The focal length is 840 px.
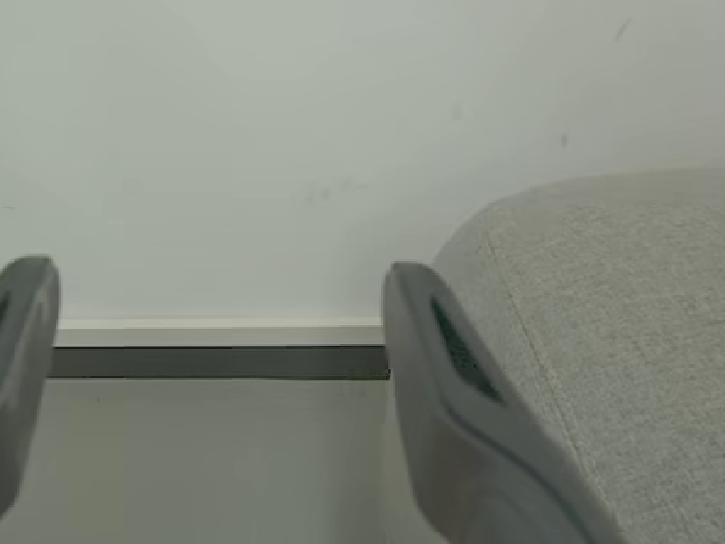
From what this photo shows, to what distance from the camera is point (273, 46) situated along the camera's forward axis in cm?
66.0

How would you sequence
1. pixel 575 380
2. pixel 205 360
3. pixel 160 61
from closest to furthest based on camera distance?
pixel 575 380 < pixel 160 61 < pixel 205 360

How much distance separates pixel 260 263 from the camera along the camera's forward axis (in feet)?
2.533

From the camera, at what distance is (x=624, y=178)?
1.572 feet

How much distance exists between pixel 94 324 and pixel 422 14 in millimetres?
423

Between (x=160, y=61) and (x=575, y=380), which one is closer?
(x=575, y=380)

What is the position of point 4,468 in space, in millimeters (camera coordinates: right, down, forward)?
(-37, 21, 82)

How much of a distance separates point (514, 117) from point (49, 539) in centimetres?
52.5

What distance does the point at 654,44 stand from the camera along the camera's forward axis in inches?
27.25

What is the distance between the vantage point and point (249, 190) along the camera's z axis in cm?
72.9

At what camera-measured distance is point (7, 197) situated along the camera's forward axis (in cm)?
70.9

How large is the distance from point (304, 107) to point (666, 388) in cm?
43.3

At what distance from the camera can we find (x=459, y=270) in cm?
46.0

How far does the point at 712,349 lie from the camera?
0.344m

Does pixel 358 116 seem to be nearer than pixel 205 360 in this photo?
Yes

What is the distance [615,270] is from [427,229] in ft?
1.225

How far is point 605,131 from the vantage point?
73.0 cm

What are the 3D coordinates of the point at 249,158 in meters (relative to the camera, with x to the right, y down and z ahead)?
(-0.101, -0.100, 0.712)

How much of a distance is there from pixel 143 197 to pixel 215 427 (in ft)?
0.759

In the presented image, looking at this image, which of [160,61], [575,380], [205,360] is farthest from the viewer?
[205,360]

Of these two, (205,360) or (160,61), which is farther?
(205,360)

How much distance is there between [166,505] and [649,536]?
0.505 m

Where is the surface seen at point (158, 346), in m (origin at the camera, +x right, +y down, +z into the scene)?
(-0.202, 0.073, 0.793)
